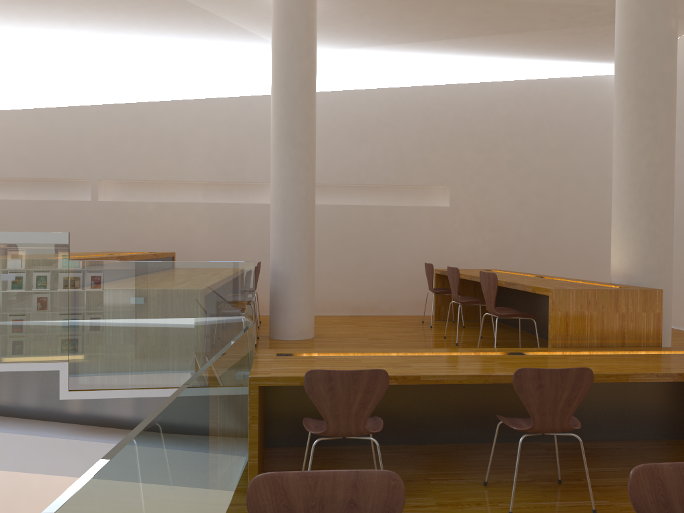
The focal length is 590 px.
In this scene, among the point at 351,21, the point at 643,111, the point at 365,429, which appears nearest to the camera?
the point at 365,429

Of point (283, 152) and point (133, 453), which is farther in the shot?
point (283, 152)

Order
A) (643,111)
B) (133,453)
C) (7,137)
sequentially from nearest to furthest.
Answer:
(133,453) → (643,111) → (7,137)

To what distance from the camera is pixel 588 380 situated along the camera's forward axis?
2779 millimetres

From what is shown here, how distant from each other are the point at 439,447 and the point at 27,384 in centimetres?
260

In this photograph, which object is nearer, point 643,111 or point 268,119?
point 643,111

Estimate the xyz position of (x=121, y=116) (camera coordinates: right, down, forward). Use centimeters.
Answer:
(-266, -169, 713)

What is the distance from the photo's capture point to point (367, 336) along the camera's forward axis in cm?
570

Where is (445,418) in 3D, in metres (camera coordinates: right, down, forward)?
(0.65, 1.03, 3.75)

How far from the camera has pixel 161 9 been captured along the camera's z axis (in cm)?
617

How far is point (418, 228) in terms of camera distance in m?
7.47

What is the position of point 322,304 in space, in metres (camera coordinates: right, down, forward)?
(-0.25, 0.60, 7.39)

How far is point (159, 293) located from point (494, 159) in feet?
17.1

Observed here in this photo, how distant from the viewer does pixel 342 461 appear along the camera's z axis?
11.3 feet

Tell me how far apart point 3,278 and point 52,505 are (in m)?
2.77

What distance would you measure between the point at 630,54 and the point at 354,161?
3592 mm

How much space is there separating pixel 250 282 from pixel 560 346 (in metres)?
2.05

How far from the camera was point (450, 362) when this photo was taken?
3.32 metres

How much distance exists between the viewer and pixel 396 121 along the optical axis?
742 cm

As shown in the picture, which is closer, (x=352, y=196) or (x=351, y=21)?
(x=351, y=21)

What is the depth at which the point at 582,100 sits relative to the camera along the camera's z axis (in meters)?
7.62

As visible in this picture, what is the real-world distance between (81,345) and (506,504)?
2.52 meters

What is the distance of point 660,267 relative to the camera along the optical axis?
14.3 ft
